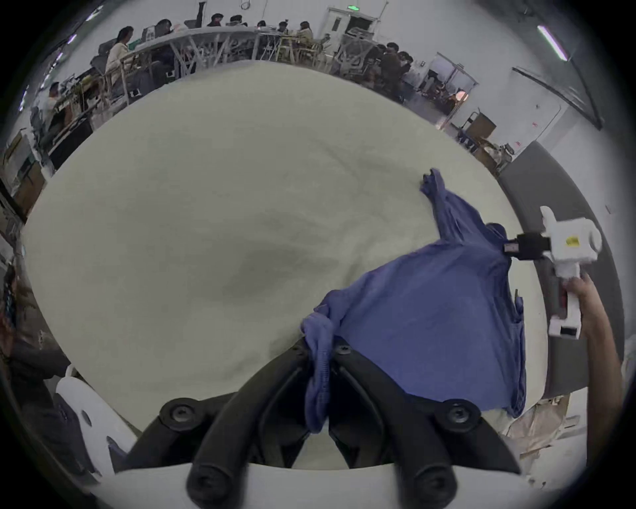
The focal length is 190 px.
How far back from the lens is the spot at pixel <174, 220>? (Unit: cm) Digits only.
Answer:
19.2
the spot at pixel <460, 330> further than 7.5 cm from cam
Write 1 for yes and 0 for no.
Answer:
1
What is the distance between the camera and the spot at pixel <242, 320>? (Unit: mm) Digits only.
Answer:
171
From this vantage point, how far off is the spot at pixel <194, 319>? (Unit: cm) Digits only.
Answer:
15.6
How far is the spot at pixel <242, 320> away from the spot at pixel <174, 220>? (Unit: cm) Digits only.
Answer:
15.5
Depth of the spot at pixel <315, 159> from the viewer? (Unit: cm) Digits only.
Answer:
30.9
